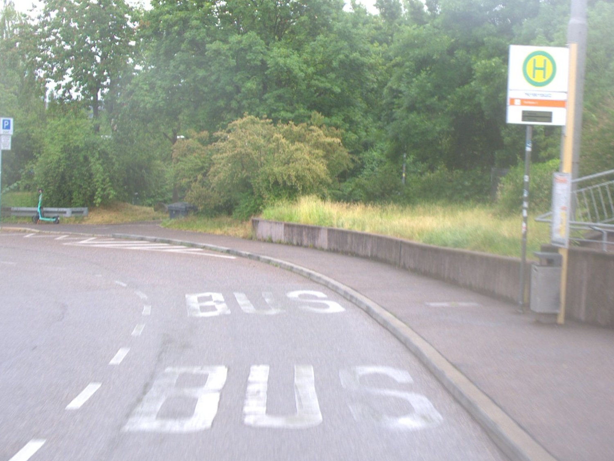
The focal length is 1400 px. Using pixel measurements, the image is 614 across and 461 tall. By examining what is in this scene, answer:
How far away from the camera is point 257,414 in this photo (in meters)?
10.5

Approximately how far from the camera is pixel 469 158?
5628 centimetres

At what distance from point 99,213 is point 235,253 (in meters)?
17.0

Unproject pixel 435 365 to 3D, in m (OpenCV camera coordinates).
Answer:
(1.25, 1.29, 13.62)

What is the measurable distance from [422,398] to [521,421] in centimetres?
196

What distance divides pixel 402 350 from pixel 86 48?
40353mm

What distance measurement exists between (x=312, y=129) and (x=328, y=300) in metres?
20.2

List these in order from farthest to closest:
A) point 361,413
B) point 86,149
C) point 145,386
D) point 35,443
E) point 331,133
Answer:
point 86,149 → point 331,133 → point 145,386 → point 361,413 → point 35,443

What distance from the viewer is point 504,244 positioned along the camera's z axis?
22.7 meters

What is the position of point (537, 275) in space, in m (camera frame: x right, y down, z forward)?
(3.13, 0.61, 19.09)

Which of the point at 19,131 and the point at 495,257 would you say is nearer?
the point at 495,257

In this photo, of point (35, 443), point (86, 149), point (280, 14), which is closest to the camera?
point (35, 443)

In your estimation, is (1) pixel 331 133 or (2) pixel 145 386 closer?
(2) pixel 145 386

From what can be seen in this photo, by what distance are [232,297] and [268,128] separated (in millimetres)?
20587

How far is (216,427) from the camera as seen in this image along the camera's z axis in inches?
394

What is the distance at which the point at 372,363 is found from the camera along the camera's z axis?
14.1 meters

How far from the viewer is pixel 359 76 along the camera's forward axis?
47.2 m

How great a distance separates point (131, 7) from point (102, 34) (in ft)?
5.00

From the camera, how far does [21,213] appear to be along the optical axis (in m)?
50.0

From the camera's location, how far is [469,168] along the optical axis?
56.4 metres

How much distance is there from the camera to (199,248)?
35.7m

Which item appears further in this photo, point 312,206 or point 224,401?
point 312,206

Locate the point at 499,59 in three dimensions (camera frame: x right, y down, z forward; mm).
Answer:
(6479, -5723, 47242)
